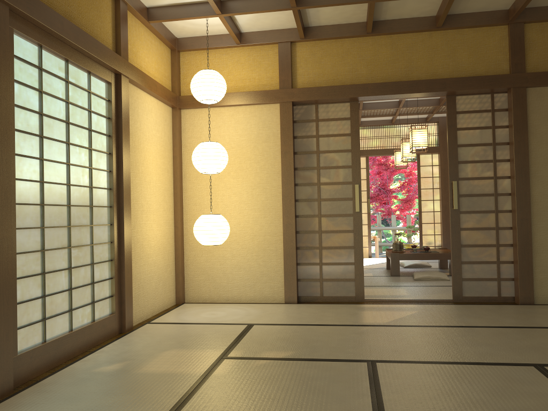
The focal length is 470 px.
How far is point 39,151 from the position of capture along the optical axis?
310cm

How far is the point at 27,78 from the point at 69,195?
843 mm

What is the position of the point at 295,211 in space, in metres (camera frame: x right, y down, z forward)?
(0.24, 0.07, 5.30)

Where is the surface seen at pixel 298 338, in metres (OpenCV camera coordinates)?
(0.19, 1.04, 3.70)

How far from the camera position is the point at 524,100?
4.87 metres

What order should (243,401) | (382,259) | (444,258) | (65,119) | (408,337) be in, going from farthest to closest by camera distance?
(382,259), (444,258), (408,337), (65,119), (243,401)

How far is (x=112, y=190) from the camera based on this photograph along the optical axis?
400 cm

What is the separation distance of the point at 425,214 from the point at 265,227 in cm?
604

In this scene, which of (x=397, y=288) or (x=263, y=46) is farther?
(x=397, y=288)

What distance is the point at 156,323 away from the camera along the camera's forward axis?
14.3ft

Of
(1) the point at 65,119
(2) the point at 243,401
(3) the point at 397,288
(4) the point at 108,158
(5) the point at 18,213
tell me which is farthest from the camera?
(3) the point at 397,288

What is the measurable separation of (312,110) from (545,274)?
299 cm

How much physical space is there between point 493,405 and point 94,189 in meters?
3.08

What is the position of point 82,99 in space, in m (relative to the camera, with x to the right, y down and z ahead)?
(-1.46, -0.81, 3.63)

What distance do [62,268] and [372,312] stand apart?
2814mm

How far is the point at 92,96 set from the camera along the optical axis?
3.77 m

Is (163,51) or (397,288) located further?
(397,288)

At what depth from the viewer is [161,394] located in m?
2.60

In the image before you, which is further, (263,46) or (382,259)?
(382,259)

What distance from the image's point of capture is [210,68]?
5.46 metres

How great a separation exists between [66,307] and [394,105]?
7.05m

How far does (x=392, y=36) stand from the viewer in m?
5.14

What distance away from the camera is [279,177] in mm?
5302
